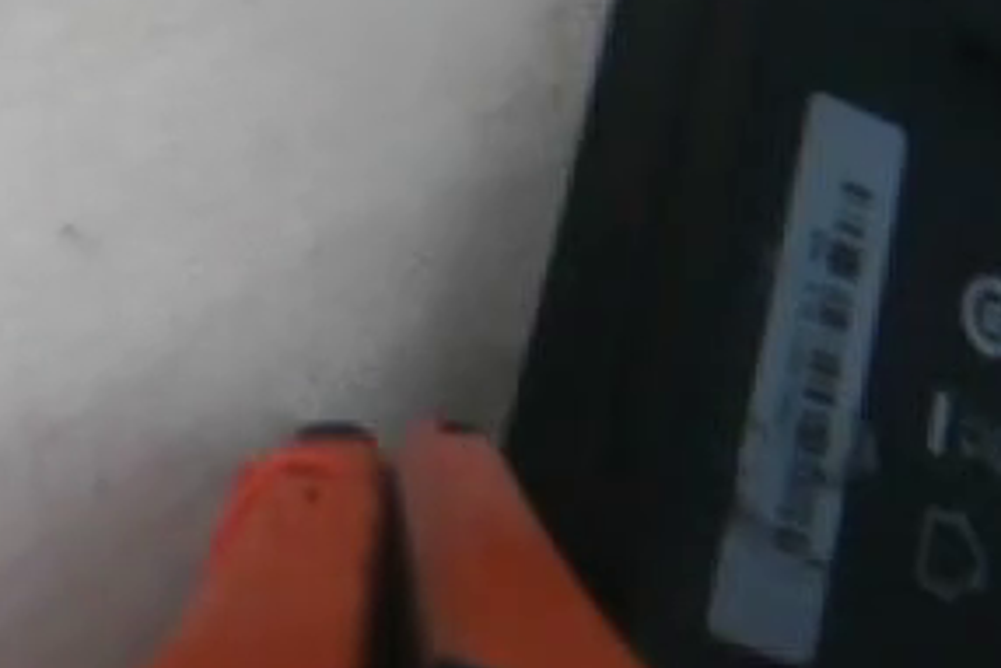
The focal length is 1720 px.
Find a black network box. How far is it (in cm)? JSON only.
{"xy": [887, 379], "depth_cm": 12.1}
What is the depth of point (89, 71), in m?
0.131
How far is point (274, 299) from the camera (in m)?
0.134
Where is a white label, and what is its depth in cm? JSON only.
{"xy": [778, 550], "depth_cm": 11.5}
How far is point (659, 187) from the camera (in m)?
0.126
